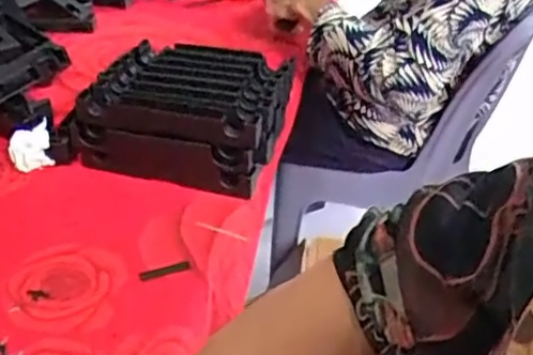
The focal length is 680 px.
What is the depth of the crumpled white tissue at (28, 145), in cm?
75.2
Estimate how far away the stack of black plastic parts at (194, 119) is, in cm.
78.8
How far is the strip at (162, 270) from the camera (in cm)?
61.5
